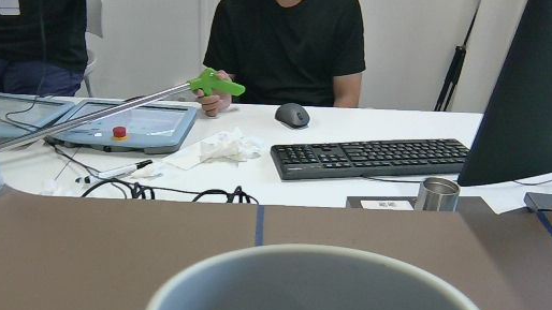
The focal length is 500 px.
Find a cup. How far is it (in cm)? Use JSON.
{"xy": [438, 193], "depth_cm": 73.4}
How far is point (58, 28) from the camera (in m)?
1.540
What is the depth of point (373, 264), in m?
0.172
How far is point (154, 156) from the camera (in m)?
1.056
